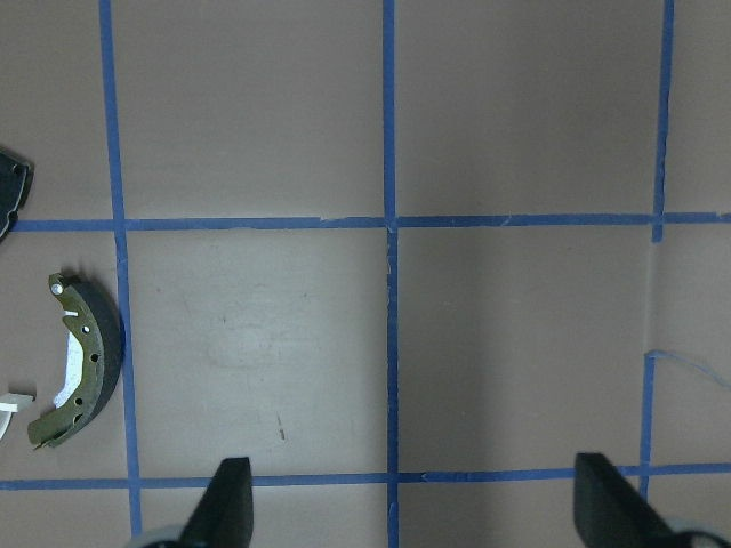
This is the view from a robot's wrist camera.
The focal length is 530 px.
Measured in 3D, the distance from the spot at pixel (222, 353) to the spot at pixel (314, 104) is twenty-four centimetres.
Measured in 3D, the distance from the spot at pixel (120, 107) to the spot at pixel (527, 192) is thirty-six centimetres.
Measured in 3D, the distance from the spot at pixel (375, 333) to the spot at pixel (136, 89) is thirty centimetres.
The depth of the spot at pixel (136, 89) is forty-five centimetres.
The z-distance from the camera to the spot at pixel (527, 192) is forty-seven centimetres.
The range from the camera to the spot at pixel (38, 40) is forty-five centimetres.
